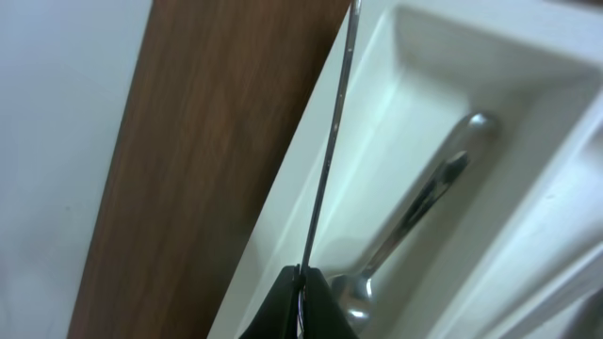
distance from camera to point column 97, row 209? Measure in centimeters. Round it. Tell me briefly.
The depth of point column 97, row 209 is 37 cm.

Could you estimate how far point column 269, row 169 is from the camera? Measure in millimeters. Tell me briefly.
The camera sees point column 269, row 169 at a depth of 248 mm.

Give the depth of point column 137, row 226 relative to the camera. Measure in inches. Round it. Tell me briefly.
The z-distance from the camera to point column 137, row 226 is 13 in.

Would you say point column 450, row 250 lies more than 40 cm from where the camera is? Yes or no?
No.

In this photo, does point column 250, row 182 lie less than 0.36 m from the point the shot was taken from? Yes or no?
Yes.

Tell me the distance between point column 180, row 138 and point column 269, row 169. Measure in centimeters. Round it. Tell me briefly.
distance from point column 180, row 138 to point column 269, row 169 is roughly 10 cm

